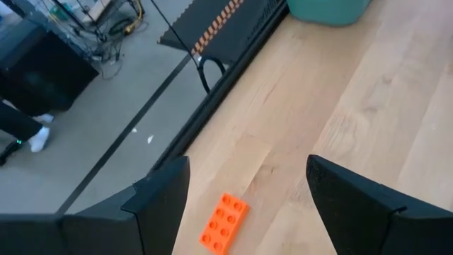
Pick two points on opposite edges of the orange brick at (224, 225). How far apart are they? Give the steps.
Actual size ≈ 3.5 cm
Edges: (209, 218), (237, 231)
Size in the image = √((237 − 209)² + (231 − 218)²) = 31 px
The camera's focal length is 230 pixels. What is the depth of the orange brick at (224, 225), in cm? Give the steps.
Depth = focal length × actual size / size in the image = 230 × 3.5 / 31 = 26.0 cm
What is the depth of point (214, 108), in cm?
36.2
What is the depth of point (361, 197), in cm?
7.0
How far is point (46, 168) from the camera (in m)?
1.737
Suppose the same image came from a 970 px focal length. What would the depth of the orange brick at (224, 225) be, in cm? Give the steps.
Depth = focal length × actual size / size in the image = 970 × 3.5 / 31 = 109.5 cm
